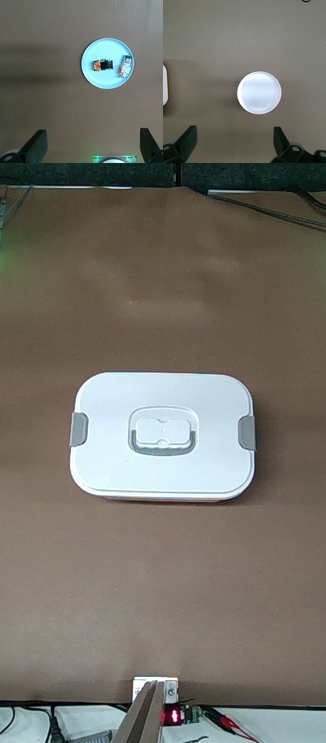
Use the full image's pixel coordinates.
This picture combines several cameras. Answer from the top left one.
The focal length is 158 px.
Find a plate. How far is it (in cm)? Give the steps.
Pixel: (104, 81)
Edges: (81, 63), (133, 63)
Size in pixels = 133 − 81 = 52 px
True size ≈ 18.7 cm
Distance = focal length × true size ÷ size in pixels = 158 × 18.7 ÷ 52 = 56.8 cm
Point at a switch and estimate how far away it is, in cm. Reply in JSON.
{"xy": [102, 65], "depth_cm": 54.6}
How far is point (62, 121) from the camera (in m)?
0.64
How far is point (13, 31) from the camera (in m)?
0.53
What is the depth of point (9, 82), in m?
0.59
